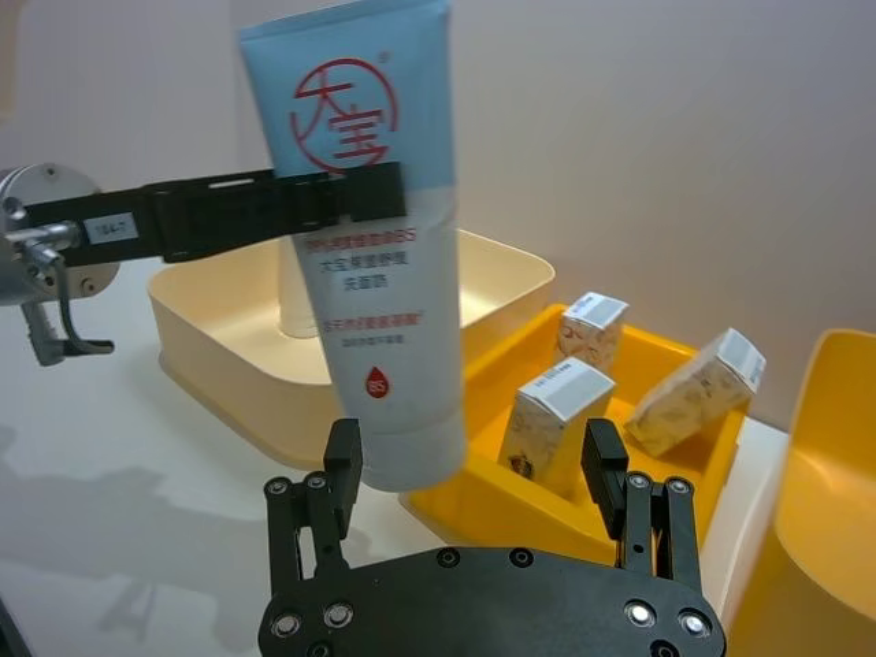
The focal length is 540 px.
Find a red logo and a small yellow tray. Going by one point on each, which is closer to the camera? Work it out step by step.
Red logo: at (330, 96), depth ≈ 17.7 cm
Small yellow tray: at (487, 505), depth ≈ 31.0 cm
Depths: 17.7 < 31.0
Answer: red logo
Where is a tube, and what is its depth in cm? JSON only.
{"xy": [351, 78], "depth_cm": 17.4}
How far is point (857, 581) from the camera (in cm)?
35.0
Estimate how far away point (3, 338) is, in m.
0.481
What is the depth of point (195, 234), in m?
0.171
